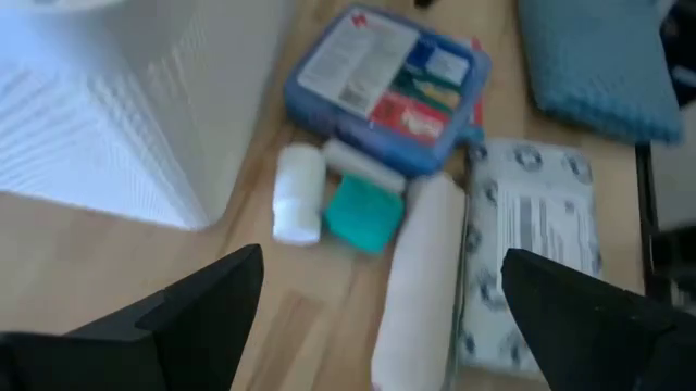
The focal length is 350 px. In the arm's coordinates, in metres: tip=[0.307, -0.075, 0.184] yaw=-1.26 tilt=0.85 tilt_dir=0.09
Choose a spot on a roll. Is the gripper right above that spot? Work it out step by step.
Roll: at (419, 284)
Where the gripper would land: (304, 334)
Offset right in the image ≈ 0.079 m
Offset up in the image ≈ 0.032 m
Image right, in the arm's axes = (cos(yaw), sin(yaw)) = (cos(-1.26), sin(-1.26)) = (0.306, -0.952)
Image up, in the arm's axes = (-sin(yaw), cos(yaw)) = (0.952, 0.306)
Move = offset right × image right + offset up × image up = 0.079 × (0.306, -0.952) + 0.032 × (0.952, 0.306) = (0.055, -0.065) m
Goal = tip + move = (0.307, -0.075) + (0.055, -0.065) = (0.362, -0.140) m
Distance to move = √(0.055² + (-0.065)²) = 0.085 m
Lined up (within 0.02 m)? 0.085 ≥ 0.02, so no
